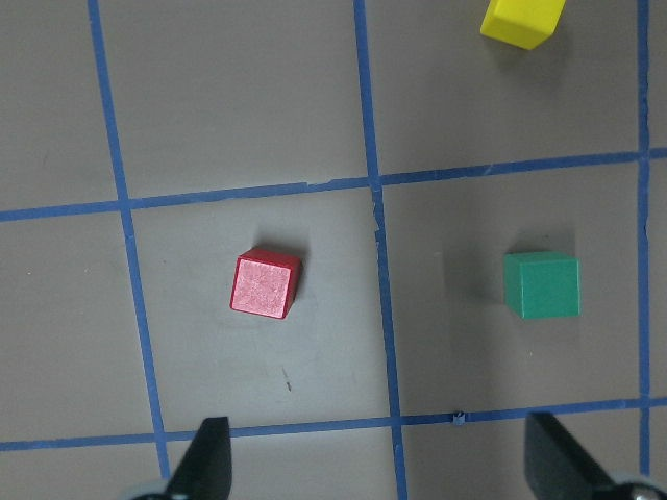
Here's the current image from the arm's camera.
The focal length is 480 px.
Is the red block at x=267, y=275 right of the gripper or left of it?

left

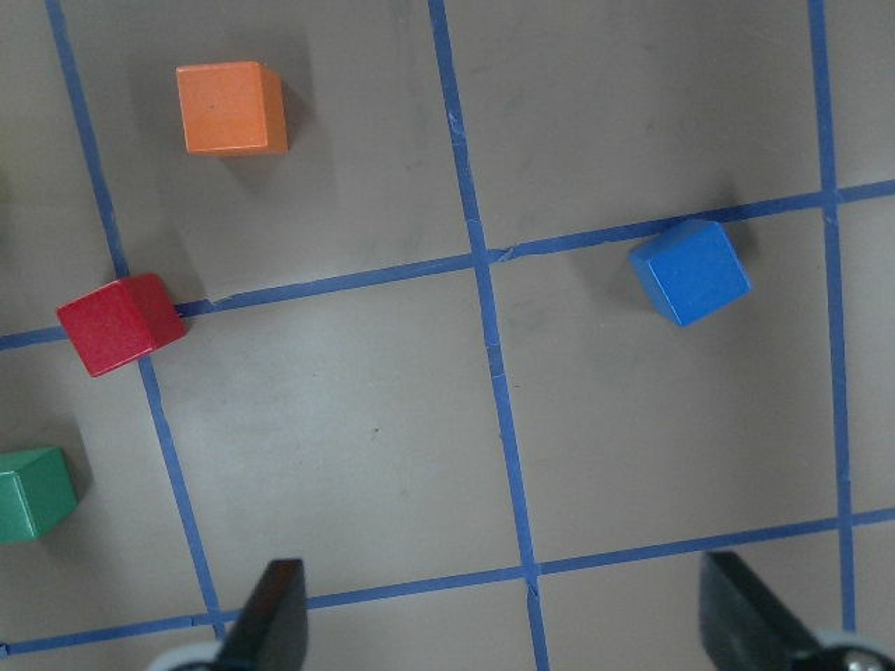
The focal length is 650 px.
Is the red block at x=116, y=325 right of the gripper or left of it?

left

